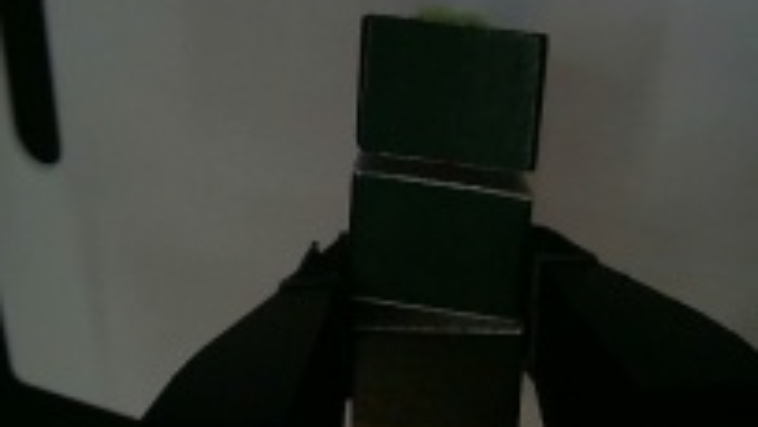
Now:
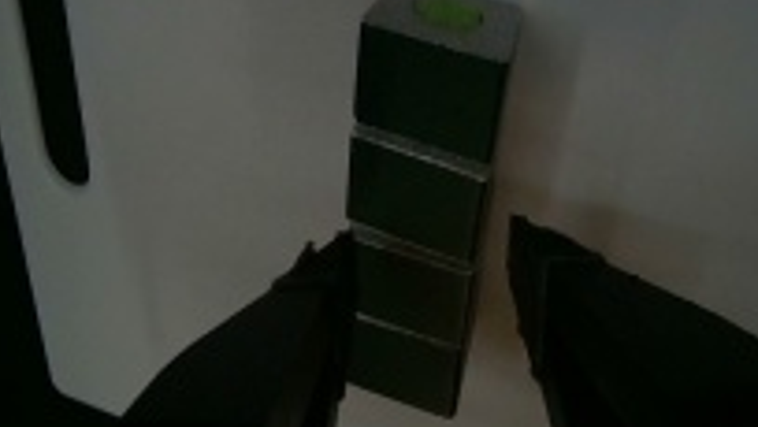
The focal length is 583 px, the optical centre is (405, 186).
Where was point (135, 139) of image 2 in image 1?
[109, 117]
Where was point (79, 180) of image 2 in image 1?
[49, 160]
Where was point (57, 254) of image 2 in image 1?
[22, 235]
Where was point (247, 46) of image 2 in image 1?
[223, 26]
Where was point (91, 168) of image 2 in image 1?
[62, 149]
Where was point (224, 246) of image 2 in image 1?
[196, 222]
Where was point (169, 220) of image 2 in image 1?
[140, 197]
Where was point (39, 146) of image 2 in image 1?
[7, 125]
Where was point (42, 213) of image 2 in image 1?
[8, 193]
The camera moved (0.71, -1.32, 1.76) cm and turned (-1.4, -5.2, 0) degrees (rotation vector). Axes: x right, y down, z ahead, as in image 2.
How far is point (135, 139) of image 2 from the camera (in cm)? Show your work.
In image 1: (109, 117)
Lens distortion: small, but non-square pixels can throw off triangulation
Depth by eye ≈ 22.4 cm
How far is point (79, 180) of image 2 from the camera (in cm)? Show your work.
In image 1: (49, 160)
Lens distortion: small
With the camera's turn undone = (49, 160) rotated by (1.4, 5.2, 0) degrees = (118, 147)
Shift in x = 118 − 79 = 39 px
Pixels from centre = 118 − 405 = -287 px
Depth = (focal length × move right − pixels from centre × move ahead) ÷ shift = (583 × 0.71 − (-287) × 1.76) ÷ 39 = (413.93 − (-505.12)) ÷ 39 = 919.05 ÷ 39 = 23.6 cm
